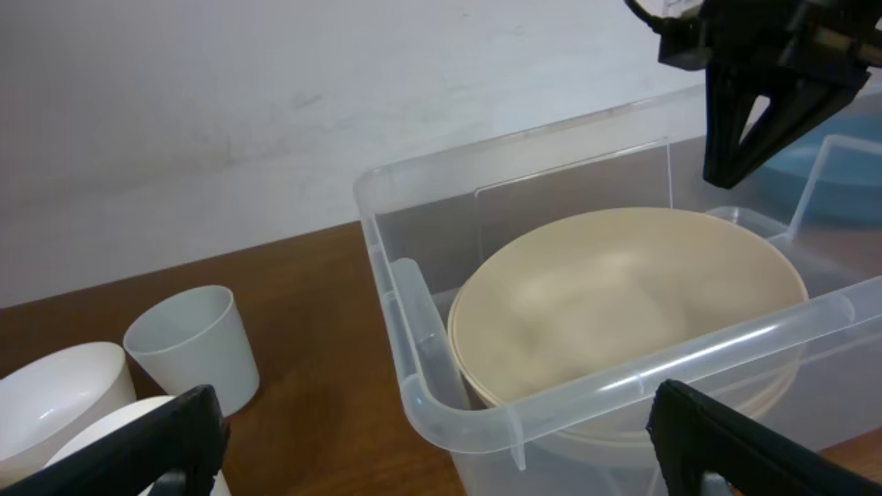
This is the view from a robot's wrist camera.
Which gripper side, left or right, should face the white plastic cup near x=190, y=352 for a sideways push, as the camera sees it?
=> left
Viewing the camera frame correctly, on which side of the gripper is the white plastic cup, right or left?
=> left
